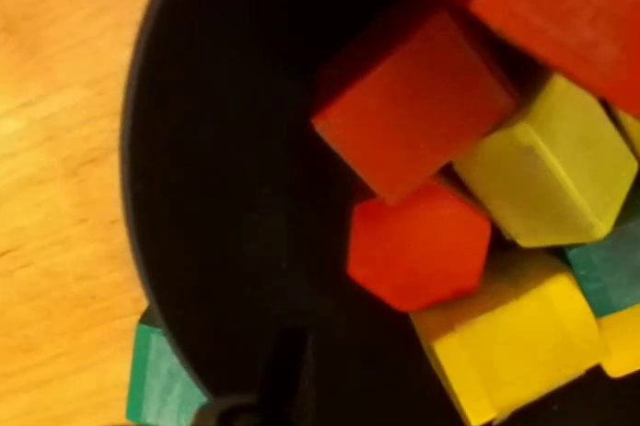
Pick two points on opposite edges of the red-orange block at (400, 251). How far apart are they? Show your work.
True span ≈ 3.7 cm
Opposite edges: (348, 269), (490, 223)
Span in pixels = √((490 − 348)² + (269 − 223)²) = 149 px
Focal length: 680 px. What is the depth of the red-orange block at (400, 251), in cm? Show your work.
Distance = focal length × true span / span in pixels = 680 × 3.7 / 149 = 16.9 cm
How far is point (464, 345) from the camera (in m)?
0.169
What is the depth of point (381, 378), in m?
0.187
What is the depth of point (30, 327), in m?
0.235
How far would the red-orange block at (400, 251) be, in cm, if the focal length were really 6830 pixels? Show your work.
Distance = focal length × true span / span in pixels = 6830 × 3.7 / 149 = 169.6 cm
